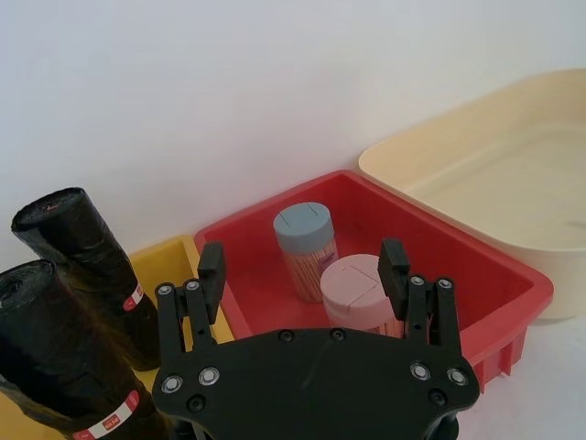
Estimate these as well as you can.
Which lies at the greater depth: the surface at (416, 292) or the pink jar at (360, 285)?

The pink jar at (360, 285), I'd say.

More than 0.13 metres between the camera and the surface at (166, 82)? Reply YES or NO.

YES

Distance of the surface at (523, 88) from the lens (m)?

0.486 metres, roughly.

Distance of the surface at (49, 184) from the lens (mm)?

Its depth is about 306 millimetres.

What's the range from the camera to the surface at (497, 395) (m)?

That's 0.235 metres.

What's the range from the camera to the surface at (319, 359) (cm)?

Close to 10.4 centimetres.

